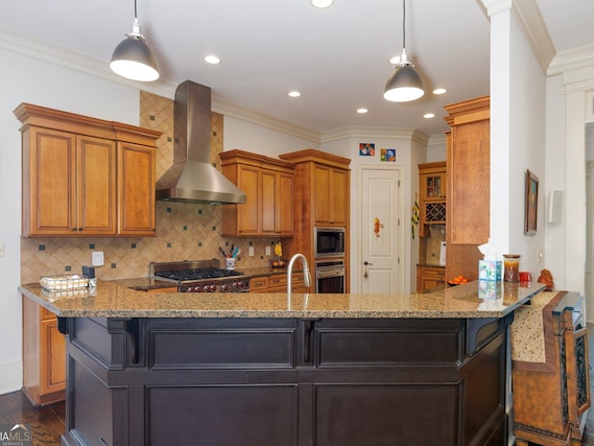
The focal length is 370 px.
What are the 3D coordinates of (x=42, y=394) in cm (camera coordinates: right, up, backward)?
(-193, -130, -283)

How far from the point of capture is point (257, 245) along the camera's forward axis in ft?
17.0

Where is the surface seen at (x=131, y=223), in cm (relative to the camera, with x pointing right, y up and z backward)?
(-156, 0, -352)

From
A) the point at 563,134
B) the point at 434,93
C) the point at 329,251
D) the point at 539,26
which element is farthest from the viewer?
the point at 329,251

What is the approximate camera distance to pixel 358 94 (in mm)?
4473

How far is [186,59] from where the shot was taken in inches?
140

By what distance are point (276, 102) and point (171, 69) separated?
4.64ft

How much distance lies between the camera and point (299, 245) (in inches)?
205

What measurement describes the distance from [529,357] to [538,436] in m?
0.51

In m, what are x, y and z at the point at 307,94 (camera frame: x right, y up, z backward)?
(0.13, 1.54, -4.48)

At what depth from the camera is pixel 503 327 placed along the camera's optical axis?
7.37 feet

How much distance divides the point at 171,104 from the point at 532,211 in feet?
12.3

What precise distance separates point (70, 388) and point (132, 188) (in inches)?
75.7

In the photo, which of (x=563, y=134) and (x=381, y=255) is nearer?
(x=563, y=134)

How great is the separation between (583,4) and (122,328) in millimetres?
3599

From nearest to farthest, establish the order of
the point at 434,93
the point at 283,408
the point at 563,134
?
1. the point at 283,408
2. the point at 563,134
3. the point at 434,93

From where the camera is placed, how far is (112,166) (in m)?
3.39

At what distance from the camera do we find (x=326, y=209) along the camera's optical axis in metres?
5.33

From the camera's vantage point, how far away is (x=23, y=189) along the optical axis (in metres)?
3.14

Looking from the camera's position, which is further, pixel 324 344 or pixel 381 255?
pixel 381 255

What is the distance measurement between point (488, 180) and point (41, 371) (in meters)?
3.78

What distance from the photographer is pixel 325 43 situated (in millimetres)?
3267

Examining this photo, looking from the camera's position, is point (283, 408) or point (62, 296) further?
point (62, 296)
